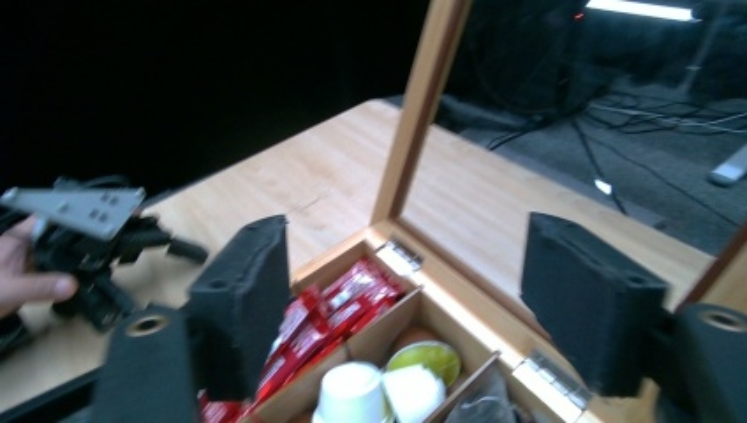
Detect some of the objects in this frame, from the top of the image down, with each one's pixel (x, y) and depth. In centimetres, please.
- red snack packet: [310, 302], 28.0 cm
- red snack packet: [286, 362], 25.6 cm
- white cup: [351, 392], 23.2 cm
- white cup: [414, 392], 23.9 cm

